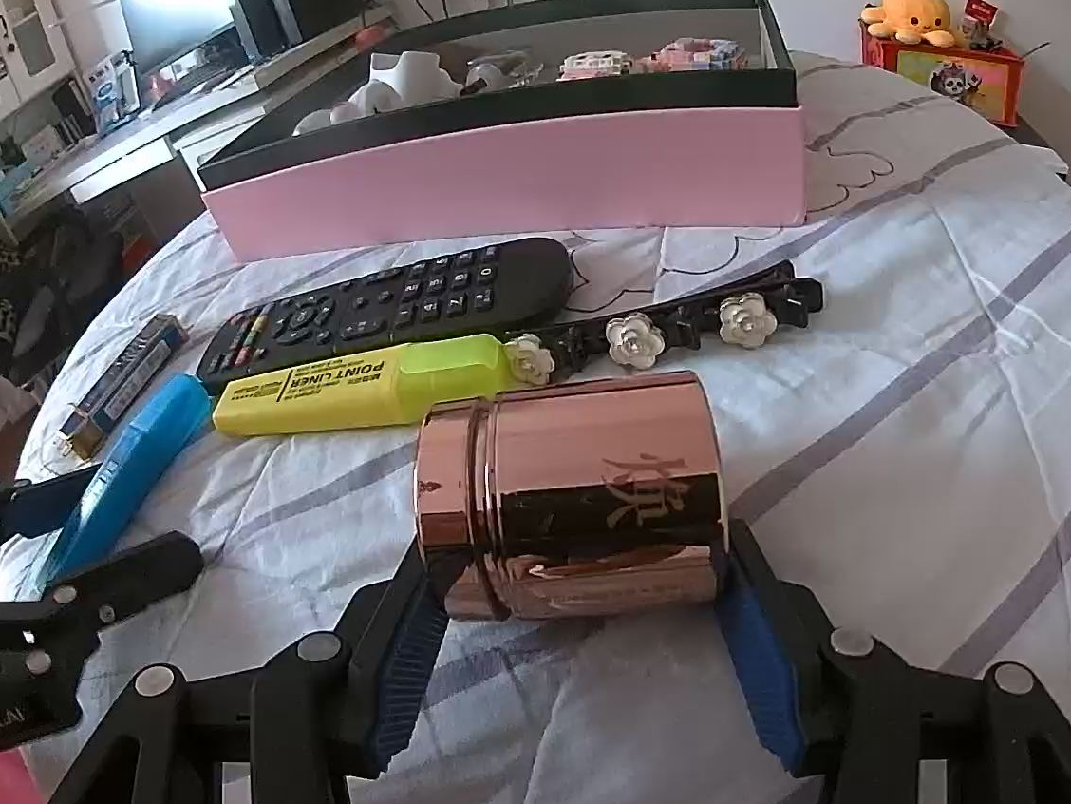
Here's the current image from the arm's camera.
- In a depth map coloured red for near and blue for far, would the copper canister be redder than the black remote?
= yes
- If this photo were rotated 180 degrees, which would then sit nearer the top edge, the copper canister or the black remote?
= the copper canister
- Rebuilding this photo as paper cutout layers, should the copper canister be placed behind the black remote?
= no
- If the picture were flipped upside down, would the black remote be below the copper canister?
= yes
